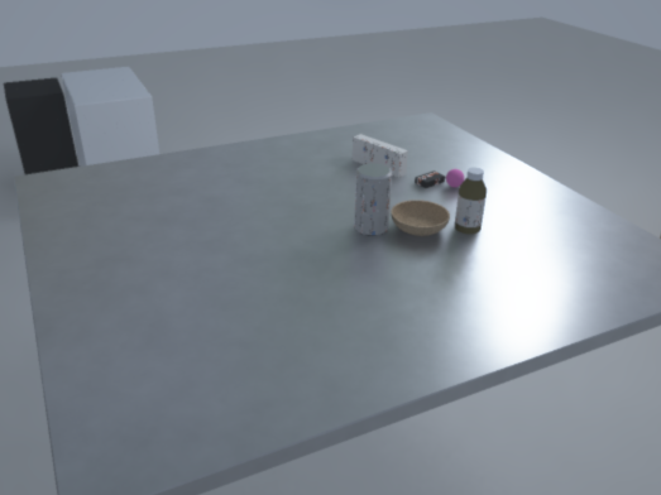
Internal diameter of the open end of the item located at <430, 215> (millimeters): 104 mm
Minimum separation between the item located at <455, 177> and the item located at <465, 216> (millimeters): 139 mm
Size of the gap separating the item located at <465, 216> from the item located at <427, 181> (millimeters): 154 mm
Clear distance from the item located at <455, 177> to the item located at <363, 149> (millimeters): 95 mm
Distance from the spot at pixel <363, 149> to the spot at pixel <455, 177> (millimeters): 232 mm
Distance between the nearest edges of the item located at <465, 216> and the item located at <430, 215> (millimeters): 12 mm
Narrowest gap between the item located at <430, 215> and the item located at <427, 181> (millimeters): 120 mm
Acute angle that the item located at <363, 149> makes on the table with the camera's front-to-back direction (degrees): 47 deg
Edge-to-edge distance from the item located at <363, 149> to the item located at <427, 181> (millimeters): 41 mm
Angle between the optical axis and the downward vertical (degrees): 59 deg
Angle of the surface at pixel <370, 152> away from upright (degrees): 1 deg
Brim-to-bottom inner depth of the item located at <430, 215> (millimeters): 27 mm
